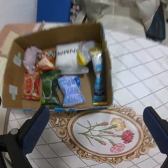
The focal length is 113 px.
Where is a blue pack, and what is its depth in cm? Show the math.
Location: (71, 90)
Opposite edges: (68, 75), (74, 105)
Size in pixels = √((74 - 68)² + (105 - 75)²) = 31 px
True size ≈ 9.5 cm
Depth = focal length · true size / size in pixels = 113 · 9.5 / 31 = 34.6 cm
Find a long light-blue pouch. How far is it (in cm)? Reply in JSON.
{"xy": [99, 77], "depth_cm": 32.6}
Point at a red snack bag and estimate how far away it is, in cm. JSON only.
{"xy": [31, 86], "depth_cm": 33.6}
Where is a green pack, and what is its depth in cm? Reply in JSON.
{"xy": [49, 90], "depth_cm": 32.6}
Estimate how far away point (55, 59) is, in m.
0.380
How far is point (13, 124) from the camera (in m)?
0.337
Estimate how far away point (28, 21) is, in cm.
74.2
